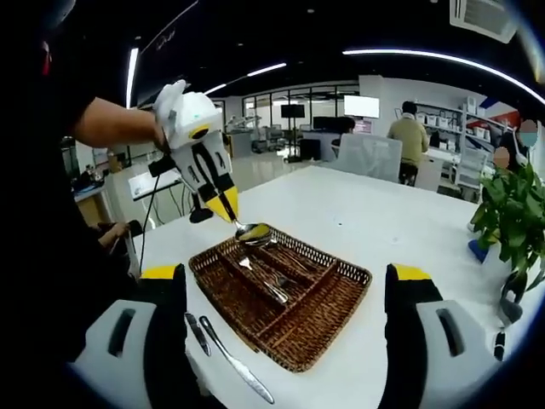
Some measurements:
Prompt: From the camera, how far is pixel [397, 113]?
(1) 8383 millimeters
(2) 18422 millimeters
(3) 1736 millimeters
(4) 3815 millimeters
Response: (4)

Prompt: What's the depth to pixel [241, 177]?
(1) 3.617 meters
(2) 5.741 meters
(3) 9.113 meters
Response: (1)

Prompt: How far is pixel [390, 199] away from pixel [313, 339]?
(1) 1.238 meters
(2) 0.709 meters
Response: (2)

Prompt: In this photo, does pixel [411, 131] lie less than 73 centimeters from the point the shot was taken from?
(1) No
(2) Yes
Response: (1)

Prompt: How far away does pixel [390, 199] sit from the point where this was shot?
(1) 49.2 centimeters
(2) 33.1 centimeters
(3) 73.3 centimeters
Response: (3)

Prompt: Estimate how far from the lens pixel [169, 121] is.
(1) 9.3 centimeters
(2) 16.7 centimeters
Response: (2)

